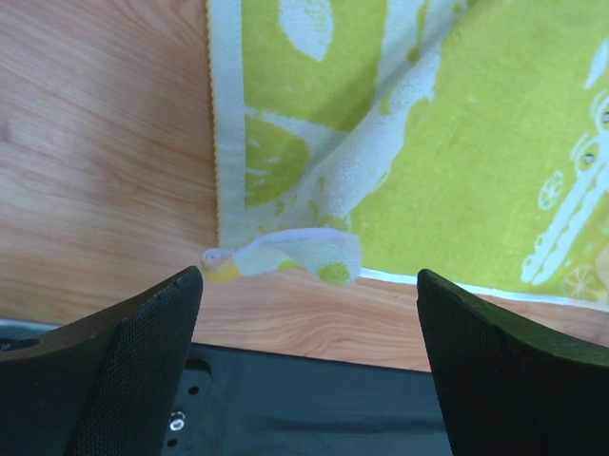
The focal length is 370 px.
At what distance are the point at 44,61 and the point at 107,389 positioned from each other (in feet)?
0.471

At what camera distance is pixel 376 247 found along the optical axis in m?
0.256

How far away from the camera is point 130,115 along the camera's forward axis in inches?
6.76

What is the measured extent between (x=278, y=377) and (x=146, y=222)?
14.2 centimetres

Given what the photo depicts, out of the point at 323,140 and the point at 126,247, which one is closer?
the point at 126,247

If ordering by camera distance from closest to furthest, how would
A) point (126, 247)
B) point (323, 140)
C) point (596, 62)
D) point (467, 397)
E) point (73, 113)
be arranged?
point (467, 397), point (73, 113), point (126, 247), point (323, 140), point (596, 62)

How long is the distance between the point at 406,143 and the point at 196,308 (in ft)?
0.543

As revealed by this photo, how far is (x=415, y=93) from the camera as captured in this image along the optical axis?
0.741ft

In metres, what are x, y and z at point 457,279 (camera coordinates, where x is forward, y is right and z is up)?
(0.302, 0.119, -0.040)

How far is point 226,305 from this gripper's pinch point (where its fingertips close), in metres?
0.096

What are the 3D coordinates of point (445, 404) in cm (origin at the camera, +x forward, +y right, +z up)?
(11.7, 4.3, -5.5)

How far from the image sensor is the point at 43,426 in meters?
0.063

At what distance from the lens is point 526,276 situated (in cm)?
34.0

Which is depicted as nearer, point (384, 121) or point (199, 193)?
point (199, 193)

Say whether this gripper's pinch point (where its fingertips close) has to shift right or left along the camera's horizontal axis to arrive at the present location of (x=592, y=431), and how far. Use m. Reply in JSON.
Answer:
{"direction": "right", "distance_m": 0.047}

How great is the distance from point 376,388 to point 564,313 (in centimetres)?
23.8

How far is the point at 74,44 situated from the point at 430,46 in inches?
7.32

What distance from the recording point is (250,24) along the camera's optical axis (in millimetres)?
178

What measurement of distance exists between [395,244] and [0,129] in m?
0.225

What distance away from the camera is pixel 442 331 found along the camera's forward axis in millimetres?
119

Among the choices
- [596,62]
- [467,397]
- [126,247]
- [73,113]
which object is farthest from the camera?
[596,62]

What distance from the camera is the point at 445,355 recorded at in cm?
11.7

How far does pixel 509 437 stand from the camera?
80 mm

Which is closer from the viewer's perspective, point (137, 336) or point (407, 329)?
point (137, 336)

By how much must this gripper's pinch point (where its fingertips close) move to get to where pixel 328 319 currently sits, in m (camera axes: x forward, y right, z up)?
(0.114, 0.014, -0.043)

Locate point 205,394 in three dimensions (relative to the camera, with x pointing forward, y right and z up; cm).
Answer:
(23.5, -6.7, -10.4)

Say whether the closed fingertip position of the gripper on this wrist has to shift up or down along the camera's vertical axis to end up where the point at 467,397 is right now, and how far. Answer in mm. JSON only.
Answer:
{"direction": "down", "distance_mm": 26}
